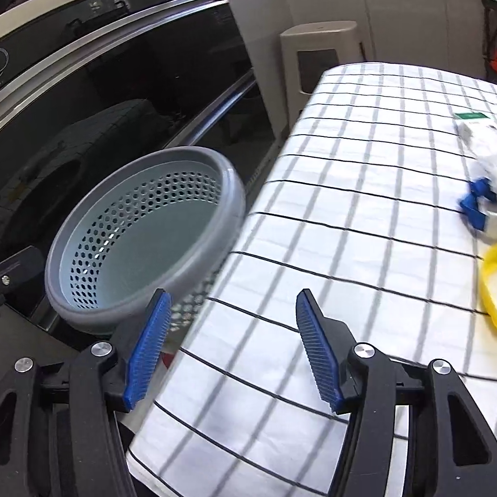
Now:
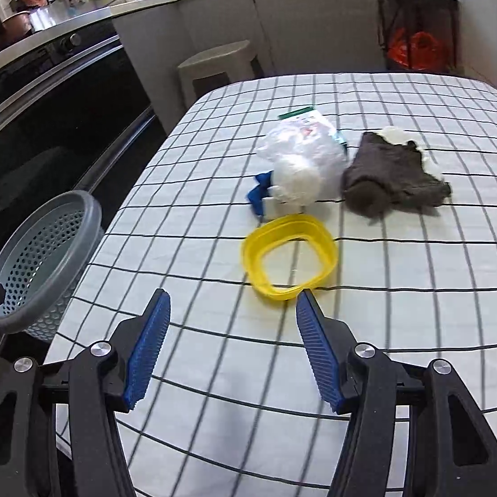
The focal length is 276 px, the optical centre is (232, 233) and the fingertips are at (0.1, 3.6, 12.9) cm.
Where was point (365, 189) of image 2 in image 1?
out of view
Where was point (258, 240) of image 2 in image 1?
[489, 262]
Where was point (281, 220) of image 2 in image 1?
out of view
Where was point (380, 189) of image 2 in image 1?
out of view
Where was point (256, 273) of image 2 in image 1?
[489, 301]
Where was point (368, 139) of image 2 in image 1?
out of view
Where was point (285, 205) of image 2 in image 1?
out of view
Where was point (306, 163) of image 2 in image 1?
out of view
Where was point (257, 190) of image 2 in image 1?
[471, 199]
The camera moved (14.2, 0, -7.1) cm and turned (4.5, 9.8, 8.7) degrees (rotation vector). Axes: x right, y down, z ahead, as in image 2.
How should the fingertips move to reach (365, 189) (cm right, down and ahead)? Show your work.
Same point in image 1: out of view, so can't triangulate
Depth by eye ≈ 21.3 cm
Right of the camera ≈ 11.3 cm
Down from the camera ≈ -3.7 cm
From the fingertips = (right, down, depth) - fingertips = (11.3, -3.7, 21.3) - (0.1, 3.6, 12.9) = (11.2, -7.3, 8.4) cm
Between the fingers? no
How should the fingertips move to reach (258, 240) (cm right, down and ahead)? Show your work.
Same point in image 1: (489, 262)
Lens distortion: too large to triangulate
Depth by eye ≈ 23.6 cm
Right of the camera = (x - centre x) * depth / focal length = (258 - 232) * 23.6 / 276 = 2.2 cm
Down from the camera = (y - centre y) * depth / focal length = (240 - 233) * 23.6 / 276 = 0.6 cm
From the fingertips = (right, down, depth) - fingertips = (2.2, 0.6, 23.6) - (0.1, 3.6, 12.9) = (2.1, -3.0, 10.7) cm
Between the fingers? no
